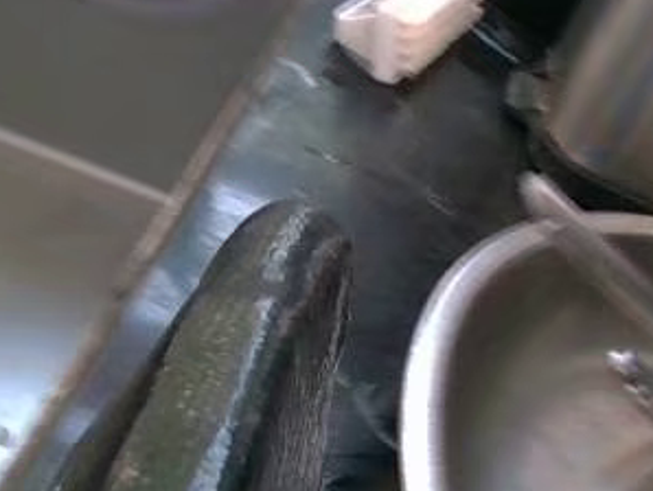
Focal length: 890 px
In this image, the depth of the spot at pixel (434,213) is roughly 10 in.
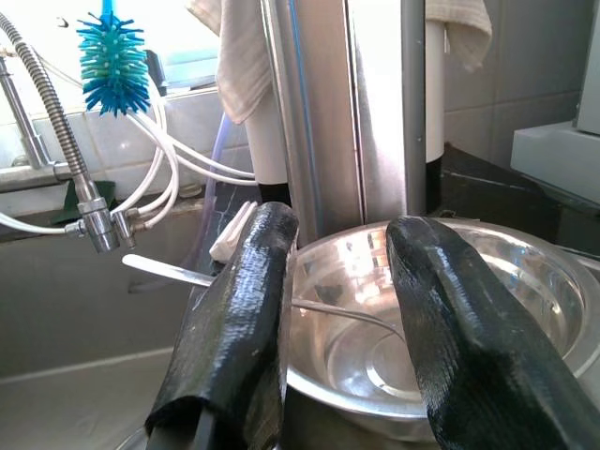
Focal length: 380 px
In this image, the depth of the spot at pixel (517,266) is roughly 7 in.
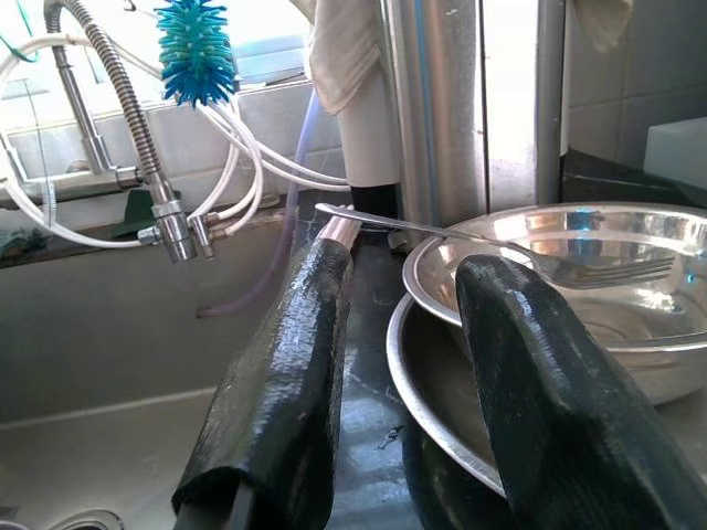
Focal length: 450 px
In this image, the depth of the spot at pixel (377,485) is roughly 6 in.
